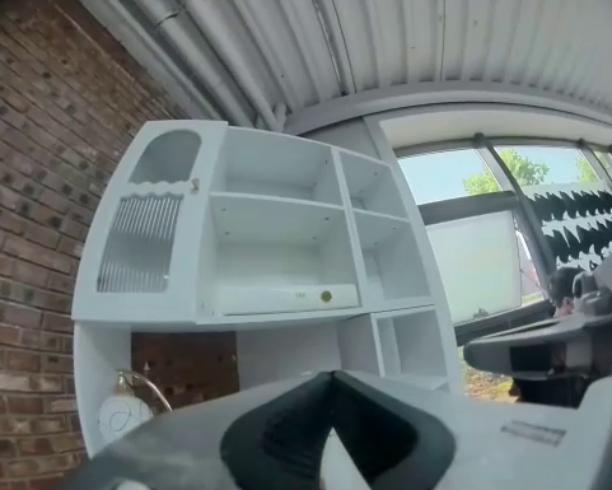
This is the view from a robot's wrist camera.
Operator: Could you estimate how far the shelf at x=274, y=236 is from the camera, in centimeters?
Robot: I'd estimate 67 centimeters.
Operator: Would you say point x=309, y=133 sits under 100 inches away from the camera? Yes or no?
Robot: yes
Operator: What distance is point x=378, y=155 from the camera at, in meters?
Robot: Approximately 1.15 meters.
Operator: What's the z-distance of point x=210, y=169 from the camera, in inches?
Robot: Approximately 19 inches.
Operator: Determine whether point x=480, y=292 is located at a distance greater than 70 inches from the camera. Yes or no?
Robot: no
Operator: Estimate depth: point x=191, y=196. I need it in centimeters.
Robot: Looks like 43 centimeters.
